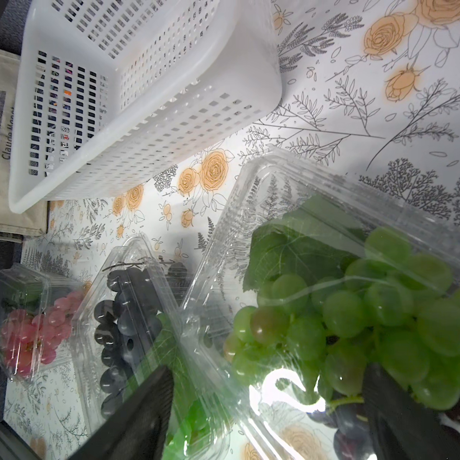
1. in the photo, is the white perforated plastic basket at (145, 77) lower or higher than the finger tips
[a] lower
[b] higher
[b] higher
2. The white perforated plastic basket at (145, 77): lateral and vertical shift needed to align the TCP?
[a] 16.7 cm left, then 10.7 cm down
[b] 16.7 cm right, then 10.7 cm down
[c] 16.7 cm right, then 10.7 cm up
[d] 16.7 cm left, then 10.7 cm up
[d] 16.7 cm left, then 10.7 cm up
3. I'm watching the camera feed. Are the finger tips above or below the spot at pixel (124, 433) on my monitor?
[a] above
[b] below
[a] above
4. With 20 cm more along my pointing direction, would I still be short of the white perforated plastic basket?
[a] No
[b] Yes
[b] Yes
